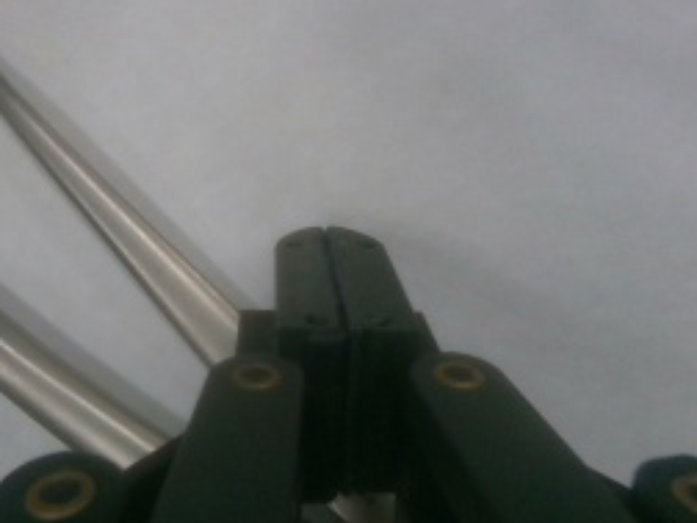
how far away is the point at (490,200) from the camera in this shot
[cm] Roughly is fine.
approximately 12 centimeters
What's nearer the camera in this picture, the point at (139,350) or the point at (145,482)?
the point at (145,482)
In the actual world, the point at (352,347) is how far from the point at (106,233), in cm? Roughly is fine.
approximately 7 centimeters
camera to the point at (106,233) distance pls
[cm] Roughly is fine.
approximately 12 centimeters
